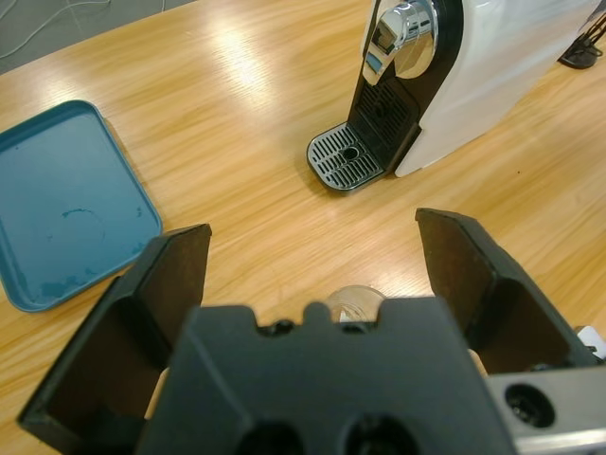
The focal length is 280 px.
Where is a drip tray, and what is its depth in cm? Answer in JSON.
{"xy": [339, 158], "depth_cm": 34.6}
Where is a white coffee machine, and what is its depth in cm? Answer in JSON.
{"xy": [449, 65], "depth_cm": 20.8}
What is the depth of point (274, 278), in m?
0.323
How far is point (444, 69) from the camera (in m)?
0.212
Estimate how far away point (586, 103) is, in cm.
44.2
